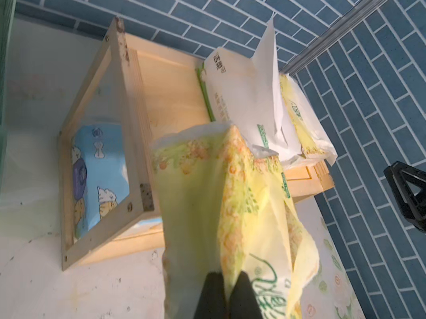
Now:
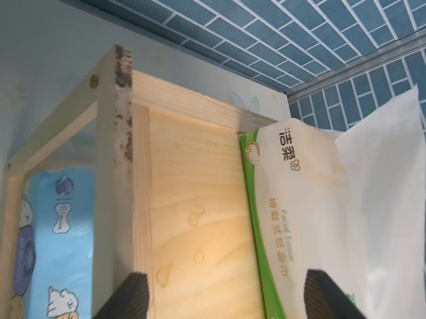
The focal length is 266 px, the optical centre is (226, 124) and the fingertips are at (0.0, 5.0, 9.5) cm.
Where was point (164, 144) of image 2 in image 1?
[148, 68]
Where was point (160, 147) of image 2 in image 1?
[145, 69]
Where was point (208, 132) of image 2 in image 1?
[176, 67]
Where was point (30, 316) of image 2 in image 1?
[89, 205]
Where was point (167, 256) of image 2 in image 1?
[155, 115]
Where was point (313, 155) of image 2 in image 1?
[233, 63]
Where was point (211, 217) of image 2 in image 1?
[180, 105]
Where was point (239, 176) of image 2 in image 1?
[198, 91]
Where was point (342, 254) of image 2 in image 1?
[254, 107]
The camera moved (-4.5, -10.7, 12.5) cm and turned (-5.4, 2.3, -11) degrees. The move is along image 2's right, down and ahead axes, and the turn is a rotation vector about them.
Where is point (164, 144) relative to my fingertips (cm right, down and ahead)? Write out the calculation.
Same point in image 1: (148, 68)
Lens distortion: small
Without the rotation = (148, 68) rotated by (5.4, -2.3, 11) degrees = (149, 25)
Parallax in y = 25 - 144 = -119 px
Pixels from centre = 25 - 124 = -99 px
Depth = (focal length * move down - pixels from centre * move ahead) / parallax = (266 * (-10.7) - (-99) * 12.5) / (-119) = (-2846.2 - (-1237.5)) / (-119) = -1608.7 / (-119) = 13.5 cm
Right of the camera = (x - centre x) * depth / focal length = (164 - 226) * 13.5 / 266 = -3.1 cm
Down from the camera = (y - centre y) * depth / focal length = (144 - 124) * 13.5 / 266 = 1.0 cm
Offset = (right, down, depth) - fingertips = (-3.1, 1.0, 13.5) - (0.0, 5.0, 9.5) = (-3.1, -4.0, 4.0) cm
Between the fingers? no
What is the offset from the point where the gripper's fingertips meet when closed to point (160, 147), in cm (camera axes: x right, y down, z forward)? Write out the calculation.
Same point in image 1: (145, 69)
Lens distortion: small, but non-square pixels can throw off triangulation
Depth by eye: about 13.9 cm
Right of the camera = (x - centre x) * depth / focal length = (160 - 226) * 13.9 / 266 = -3.4 cm
Down from the camera = (y - centre y) * depth / focal length = (147 - 124) * 13.9 / 266 = 1.2 cm
Offset = (right, down, depth) - fingertips = (-3.4, 1.2, 13.9) - (0.0, 5.0, 9.5) = (-3.4, -3.8, 4.4) cm
Between the fingers? no
